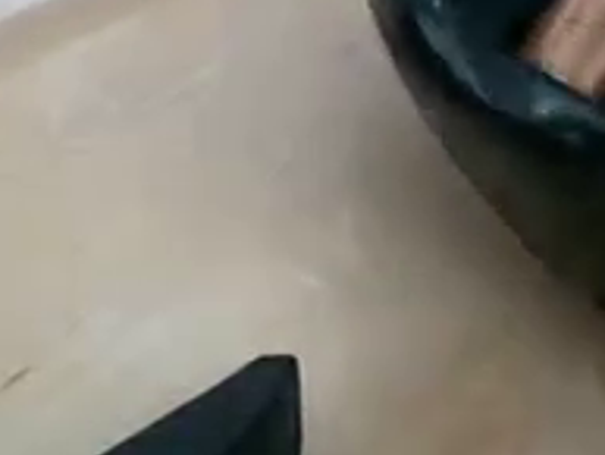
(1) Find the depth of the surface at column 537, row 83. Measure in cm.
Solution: 11.6 cm
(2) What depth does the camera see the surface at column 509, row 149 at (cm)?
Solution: 11.6 cm
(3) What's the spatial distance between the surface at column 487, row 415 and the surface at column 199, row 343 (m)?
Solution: 0.038 m
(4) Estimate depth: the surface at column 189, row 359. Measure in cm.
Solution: 13.0 cm
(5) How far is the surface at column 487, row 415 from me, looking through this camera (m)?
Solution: 0.129 m
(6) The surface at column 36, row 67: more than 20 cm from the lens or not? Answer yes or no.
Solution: no
